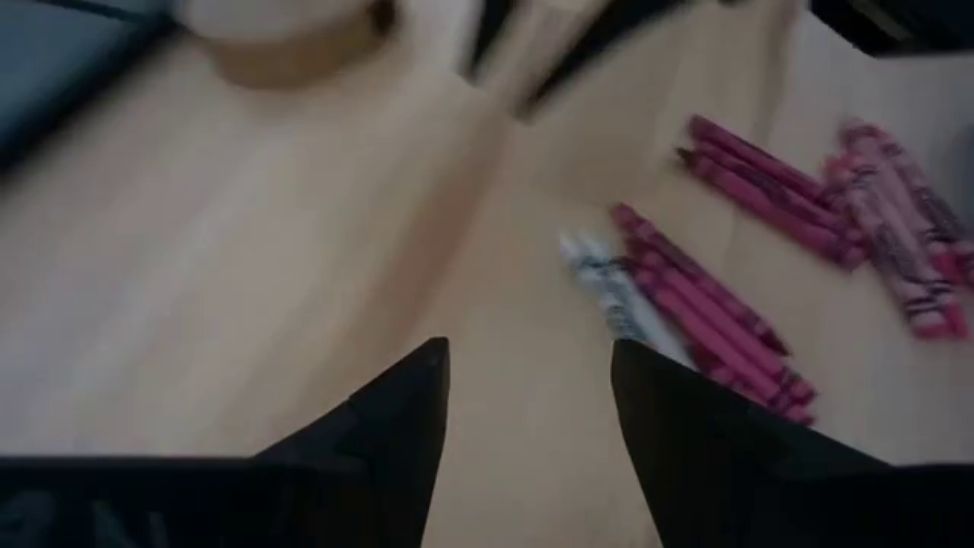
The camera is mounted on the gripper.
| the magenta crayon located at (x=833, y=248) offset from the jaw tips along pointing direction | 0.098 m |
